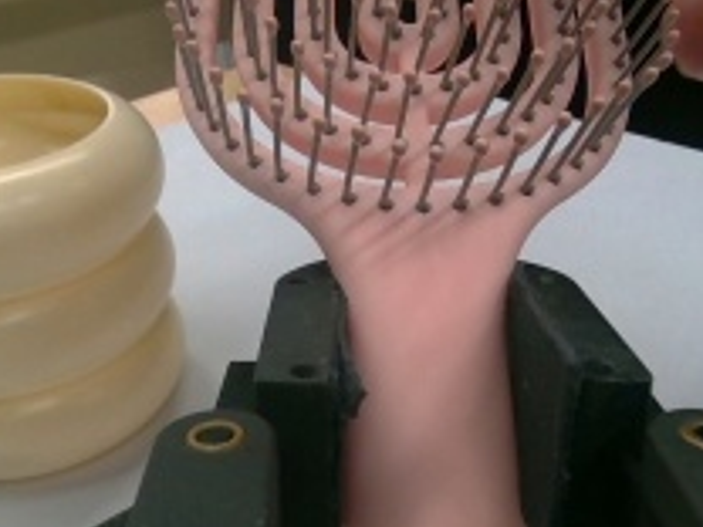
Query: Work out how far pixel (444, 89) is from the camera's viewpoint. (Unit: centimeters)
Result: 9.8
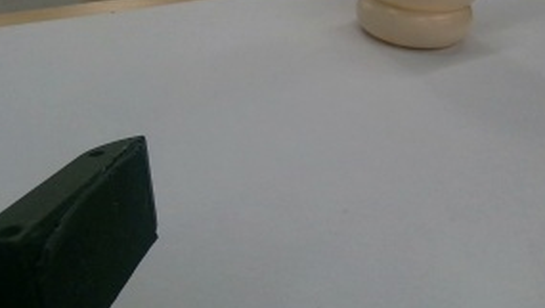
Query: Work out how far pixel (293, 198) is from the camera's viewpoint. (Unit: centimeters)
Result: 20.4
